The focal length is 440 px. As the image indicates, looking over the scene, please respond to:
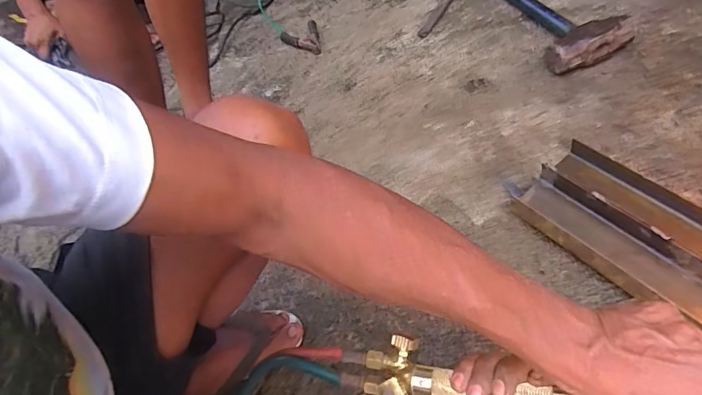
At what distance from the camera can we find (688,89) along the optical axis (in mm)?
691

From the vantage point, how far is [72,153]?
19.7cm

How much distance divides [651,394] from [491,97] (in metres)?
0.618

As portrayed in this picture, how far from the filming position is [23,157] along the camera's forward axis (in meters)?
0.185

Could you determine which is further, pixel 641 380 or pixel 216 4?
pixel 216 4

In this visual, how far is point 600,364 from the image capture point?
0.954 ft

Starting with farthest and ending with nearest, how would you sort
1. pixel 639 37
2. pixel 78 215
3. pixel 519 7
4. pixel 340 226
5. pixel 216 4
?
1. pixel 216 4
2. pixel 519 7
3. pixel 639 37
4. pixel 340 226
5. pixel 78 215

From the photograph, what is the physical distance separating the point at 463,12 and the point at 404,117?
331 millimetres

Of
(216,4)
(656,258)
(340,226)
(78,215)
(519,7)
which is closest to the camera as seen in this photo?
(78,215)

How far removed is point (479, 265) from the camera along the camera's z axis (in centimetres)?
29.9

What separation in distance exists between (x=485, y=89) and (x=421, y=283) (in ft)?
2.096

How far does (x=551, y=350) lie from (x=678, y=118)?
1.904 ft

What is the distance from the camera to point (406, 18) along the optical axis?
102.5 centimetres

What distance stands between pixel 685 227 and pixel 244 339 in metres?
0.604

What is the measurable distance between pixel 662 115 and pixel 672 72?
114 mm

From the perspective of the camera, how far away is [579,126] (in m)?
0.707

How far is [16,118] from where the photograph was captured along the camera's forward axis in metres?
0.183

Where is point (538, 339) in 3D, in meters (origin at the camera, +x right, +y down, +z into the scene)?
(0.125, 0.095, 0.290)

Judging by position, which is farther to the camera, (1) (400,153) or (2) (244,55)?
(2) (244,55)

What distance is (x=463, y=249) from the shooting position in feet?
0.991

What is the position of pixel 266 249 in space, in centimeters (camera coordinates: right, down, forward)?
(-5.5, 3.4, 29.5)

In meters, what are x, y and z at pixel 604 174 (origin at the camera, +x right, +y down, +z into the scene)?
(0.371, -0.034, 0.620)
